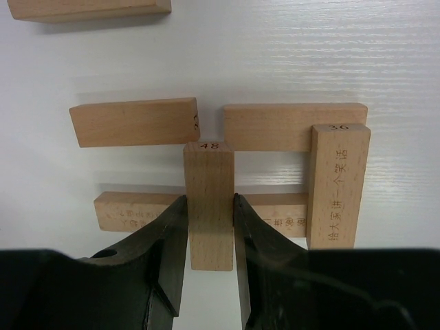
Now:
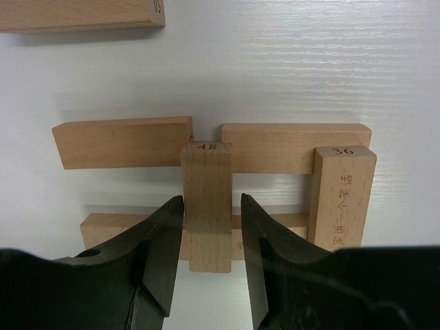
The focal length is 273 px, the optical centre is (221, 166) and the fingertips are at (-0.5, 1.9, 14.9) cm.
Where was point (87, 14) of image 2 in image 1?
[100, 0]
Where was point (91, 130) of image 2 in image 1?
[103, 110]
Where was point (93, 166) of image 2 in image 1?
[106, 144]
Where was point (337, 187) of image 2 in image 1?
[332, 162]
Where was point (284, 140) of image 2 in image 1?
[283, 118]
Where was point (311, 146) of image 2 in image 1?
[309, 123]
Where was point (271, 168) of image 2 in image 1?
[271, 145]
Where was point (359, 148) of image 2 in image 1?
[355, 125]
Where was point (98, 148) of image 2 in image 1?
[110, 127]
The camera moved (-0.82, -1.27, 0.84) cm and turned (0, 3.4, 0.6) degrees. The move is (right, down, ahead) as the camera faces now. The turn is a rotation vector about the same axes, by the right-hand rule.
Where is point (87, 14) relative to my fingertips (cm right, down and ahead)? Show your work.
In image 1: (100, 0)
Lens distortion: small
Without the rotation = (100, 0) rotated by (0, -3.4, -0.6) degrees = (78, -3)
Shift in y = -3 - 14 = -17 px
Pixels from centre = -3 - 166 = -169 px
Depth = (focal length * move down - pixels from centre * move ahead) / shift = (273 * (-1.27) - (-169) * 0.84) / (-17) = (-346.71 - (-141.96)) / (-17) = -204.75 / (-17) = 12.0 cm
Right of the camera ~ -6.0 cm
Down from the camera ~ -6.8 cm
From the fingertips = (right, down, depth) - fingertips = (-6.0, -6.8, 12.0) - (-0.5, 1.9, 14.9) = (-5.5, -8.7, -2.9) cm
Between the fingers? no
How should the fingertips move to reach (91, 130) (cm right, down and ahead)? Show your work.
In image 1: (103, 110)
Lens distortion: small
Without the rotation = (103, 110) rotated by (0, -3.4, -0.6) degrees = (83, 110)
Shift in y = 110 - 130 = -20 px
Pixels from centre = 110 - 166 = -56 px
Depth = (focal length * move down - pixels from centre * move ahead) / shift = (273 * (-1.27) - (-56) * 0.84) / (-20) = (-346.71 - (-47.04)) / (-20) = -299.67 / (-20) = 15.0 cm
Right of the camera = (x - centre x) * depth / focal length = (91 - 221) * 15.0 / 273 = -7.1 cm
Down from the camera = (y - centre y) * depth / focal length = (130 - 166) * 15.0 / 273 = -2.0 cm
From the fingertips = (right, down, depth) - fingertips = (-7.1, -2.0, 15.0) - (-0.5, 1.9, 14.9) = (-6.6, -3.9, 0.1) cm
Between the fingers? no
